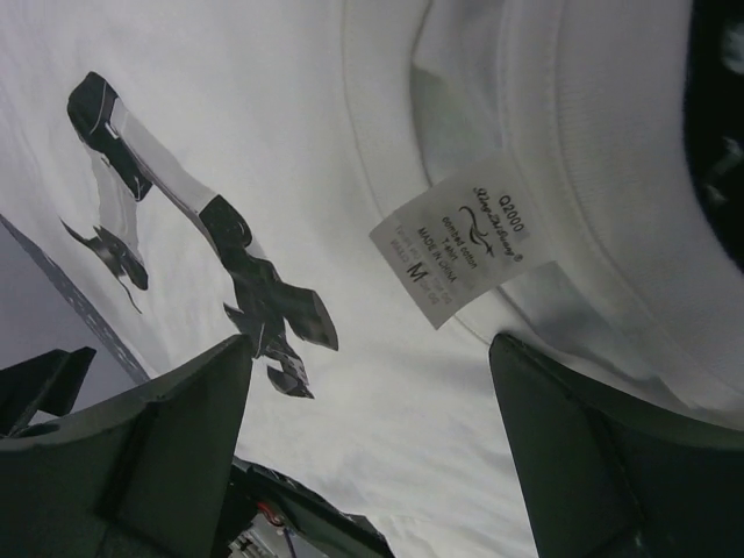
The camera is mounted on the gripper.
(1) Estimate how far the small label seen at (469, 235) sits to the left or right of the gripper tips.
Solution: 2.6 centimetres to the right
